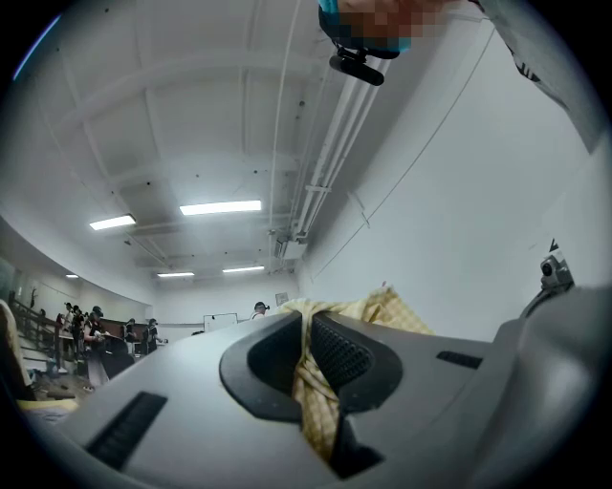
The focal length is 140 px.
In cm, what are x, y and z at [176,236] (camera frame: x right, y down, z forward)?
(-323.4, -15.6, 293.2)

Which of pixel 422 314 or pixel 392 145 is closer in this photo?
pixel 422 314

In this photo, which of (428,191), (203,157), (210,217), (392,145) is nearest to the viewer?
(428,191)

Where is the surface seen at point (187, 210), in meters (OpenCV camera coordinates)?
(-1.658, -0.454, 1.695)

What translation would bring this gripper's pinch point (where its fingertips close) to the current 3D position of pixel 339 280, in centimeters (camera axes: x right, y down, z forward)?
(60.9, 62.2, 238.8)

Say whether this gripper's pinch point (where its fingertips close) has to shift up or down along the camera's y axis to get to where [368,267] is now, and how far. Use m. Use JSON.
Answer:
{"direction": "down", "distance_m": 0.280}

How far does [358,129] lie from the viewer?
1.22 meters

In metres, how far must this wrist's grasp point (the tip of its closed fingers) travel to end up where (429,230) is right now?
1.40

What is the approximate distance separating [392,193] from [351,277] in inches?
53.82

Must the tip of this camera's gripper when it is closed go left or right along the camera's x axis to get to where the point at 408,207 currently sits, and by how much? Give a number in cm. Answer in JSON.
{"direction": "right", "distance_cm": 97.8}

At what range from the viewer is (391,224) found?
1.41m

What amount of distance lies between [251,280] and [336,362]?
17.827ft

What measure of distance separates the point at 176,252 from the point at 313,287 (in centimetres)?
412.3

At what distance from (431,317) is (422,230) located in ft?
2.62

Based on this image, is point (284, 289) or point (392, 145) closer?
point (392, 145)

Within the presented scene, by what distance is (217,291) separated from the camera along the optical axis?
4.38 m

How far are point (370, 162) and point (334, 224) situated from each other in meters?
1.24

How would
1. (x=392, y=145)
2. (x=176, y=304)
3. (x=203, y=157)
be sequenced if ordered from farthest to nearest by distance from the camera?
(x=176, y=304) → (x=203, y=157) → (x=392, y=145)

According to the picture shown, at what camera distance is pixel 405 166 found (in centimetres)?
114.2

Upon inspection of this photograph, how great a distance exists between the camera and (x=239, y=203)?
6.211 feet

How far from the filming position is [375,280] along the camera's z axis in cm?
168.6

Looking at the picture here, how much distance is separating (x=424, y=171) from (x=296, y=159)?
6.523 ft

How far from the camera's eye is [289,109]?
1.68 meters

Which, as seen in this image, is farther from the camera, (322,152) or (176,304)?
(176,304)

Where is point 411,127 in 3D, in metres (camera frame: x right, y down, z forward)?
(1.009, -1.097, 0.969)

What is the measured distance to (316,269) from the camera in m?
3.49

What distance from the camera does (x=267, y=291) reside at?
4.95 meters
